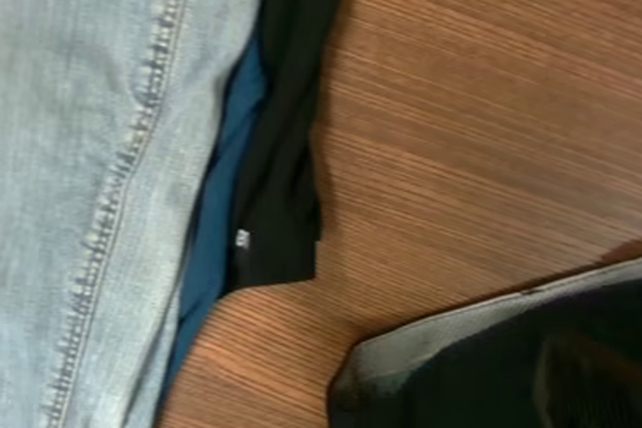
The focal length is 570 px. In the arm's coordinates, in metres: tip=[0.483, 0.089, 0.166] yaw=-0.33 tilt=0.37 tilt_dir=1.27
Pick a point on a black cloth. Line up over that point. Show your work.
Black cloth: pixel (277, 219)
Going straight down, the gripper lands at: (266, 205)
Error right in the image ≈ 0.005 m
Error up in the image ≈ -0.006 m
Image right, in the arm's axes = (cos(yaw), sin(yaw)) = (cos(-0.33), sin(-0.33)) = (0.946, -0.324)
Image up, in the arm's axes = (-sin(yaw), cos(yaw)) = (0.324, 0.946)
Move = error right * image right + error up * image up = 0.005 * (0.946, -0.324) + (-0.006) * (0.324, 0.946) = (0.003, -0.007) m
Goal = tip + move = (0.483, 0.089) + (0.003, -0.007) = (0.486, 0.082) m
Distance to move = sqrt(0.003^2 + (-0.007)^2) = 0.008 m
Already lined up (within 0.02 m)? 0.008 < 0.02, so yes
